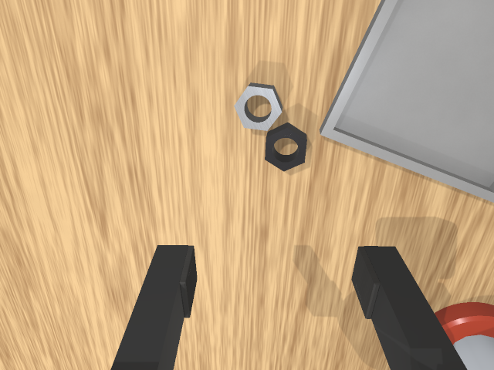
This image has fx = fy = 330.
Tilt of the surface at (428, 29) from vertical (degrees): 90 deg
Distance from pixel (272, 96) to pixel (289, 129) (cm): 2.9 centimeters
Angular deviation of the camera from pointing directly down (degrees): 27 deg
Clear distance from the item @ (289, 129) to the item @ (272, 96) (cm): 0.4 centimeters
